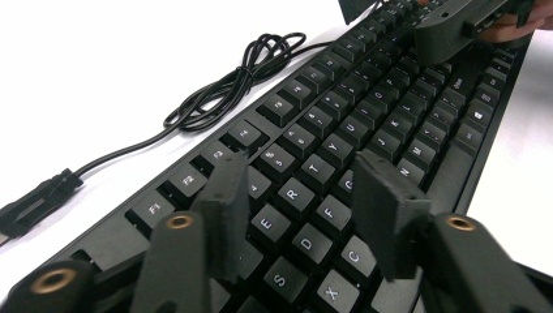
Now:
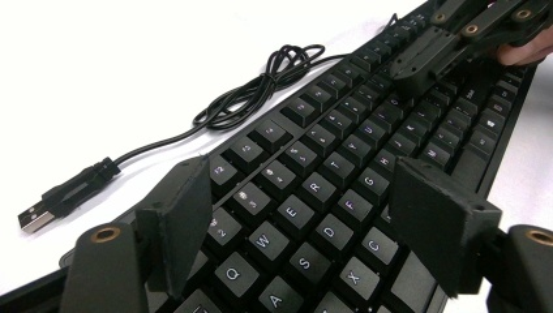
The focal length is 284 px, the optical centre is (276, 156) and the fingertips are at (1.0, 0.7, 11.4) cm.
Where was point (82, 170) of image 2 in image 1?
[39, 184]
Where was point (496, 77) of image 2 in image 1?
[485, 64]
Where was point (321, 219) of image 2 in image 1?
[298, 230]
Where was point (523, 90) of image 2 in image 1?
[512, 77]
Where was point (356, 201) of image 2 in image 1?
[336, 208]
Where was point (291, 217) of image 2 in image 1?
[266, 229]
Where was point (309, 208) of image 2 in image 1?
[285, 218]
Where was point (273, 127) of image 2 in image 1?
[247, 128]
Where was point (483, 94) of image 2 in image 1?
[471, 83]
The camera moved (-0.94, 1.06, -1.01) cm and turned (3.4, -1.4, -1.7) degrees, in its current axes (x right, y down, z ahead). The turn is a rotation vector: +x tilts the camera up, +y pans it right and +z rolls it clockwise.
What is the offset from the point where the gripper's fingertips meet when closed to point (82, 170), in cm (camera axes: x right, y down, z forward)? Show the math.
In image 1: (39, 184)
Lens distortion: small
With the camera's turn undone = (39, 184) rotated by (-3.4, 1.4, 1.7) degrees = (48, 194)
Shift in x = 48 - 82 = -34 px
Pixels from centre = 48 - 276 = -228 px
Depth = (focal length × move right - pixels from centre × move ahead) / shift = (284 × (-0.94) - (-228) × (-1.01)) / (-34) = (-266.96 - 230.28) / (-34) = -497.24 / (-34) = 14.6 cm
Right of the camera = (x - centre x) × depth / focal length = (82 - 276) × 14.6 / 284 = -10.0 cm
Down from the camera = (y - centre y) × depth / focal length = (170 - 156) × 14.6 / 284 = 0.7 cm
From the fingertips = (right, down, depth) - fingertips = (-10.0, 0.7, 14.6) - (1.0, 0.7, 11.4) = (-11.0, 0.0, 3.2) cm
Between the fingers? no
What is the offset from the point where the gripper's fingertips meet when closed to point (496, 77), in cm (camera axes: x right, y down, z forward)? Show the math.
In image 1: (485, 64)
Lens distortion: small
With the camera's turn undone = (485, 64) rotated by (-3.4, 1.4, 1.7) degrees = (495, 87)
Shift in y = 87 - 77 = 10 px
Pixels from centre = 87 - 156 = -69 px
Depth = (focal length × move down - pixels from centre × move ahead) / shift = (284 × 1.06 - (-69) × (-1.01)) / 10 = (301.04 - 69.69) / 10 = 231.35 / 10 = 23.1 cm
Right of the camera ≈ 18.1 cm
Down from the camera ≈ -6.5 cm
From the fingertips = (right, down, depth) - fingertips = (18.1, -6.5, 23.1) - (1.0, 0.7, 11.4) = (17.1, -7.2, 11.7) cm
Between the fingers? no
